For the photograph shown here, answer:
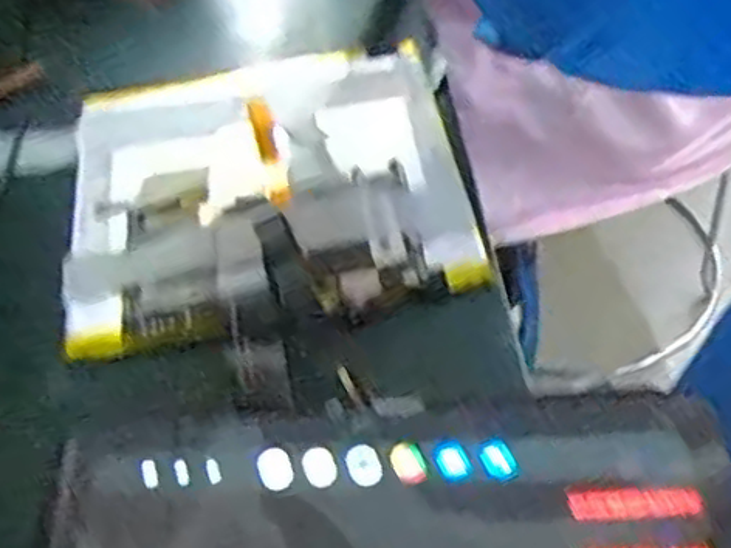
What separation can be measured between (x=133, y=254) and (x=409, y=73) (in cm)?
12.1

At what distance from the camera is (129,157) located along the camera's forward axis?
1.103ft

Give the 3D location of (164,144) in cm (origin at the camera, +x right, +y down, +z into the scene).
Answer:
(-7.1, -4.6, 33.8)

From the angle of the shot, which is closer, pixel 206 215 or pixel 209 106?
pixel 206 215

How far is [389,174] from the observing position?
0.316 meters

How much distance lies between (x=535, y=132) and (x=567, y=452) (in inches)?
23.05

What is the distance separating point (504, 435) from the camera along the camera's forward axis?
0.220m

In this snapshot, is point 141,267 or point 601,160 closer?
point 141,267

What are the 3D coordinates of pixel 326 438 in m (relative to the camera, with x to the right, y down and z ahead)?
(-0.009, 0.039, 0.223)

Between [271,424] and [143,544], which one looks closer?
[143,544]

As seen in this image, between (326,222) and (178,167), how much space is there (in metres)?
0.064

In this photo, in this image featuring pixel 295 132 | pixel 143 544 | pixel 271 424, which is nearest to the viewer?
pixel 143 544

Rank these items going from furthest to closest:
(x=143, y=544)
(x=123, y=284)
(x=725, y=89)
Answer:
(x=725, y=89) > (x=123, y=284) > (x=143, y=544)

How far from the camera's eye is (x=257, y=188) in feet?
1.055

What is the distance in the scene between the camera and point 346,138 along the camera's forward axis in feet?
1.083

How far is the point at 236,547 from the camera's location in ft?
0.662

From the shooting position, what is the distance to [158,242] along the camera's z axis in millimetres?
302

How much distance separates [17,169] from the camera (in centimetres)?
34.7

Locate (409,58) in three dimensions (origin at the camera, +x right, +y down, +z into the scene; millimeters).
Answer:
(16, -80, 353)

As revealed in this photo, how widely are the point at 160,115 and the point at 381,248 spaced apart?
0.111 meters

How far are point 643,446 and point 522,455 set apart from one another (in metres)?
0.027

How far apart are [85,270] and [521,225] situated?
0.636 m

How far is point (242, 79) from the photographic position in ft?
1.165
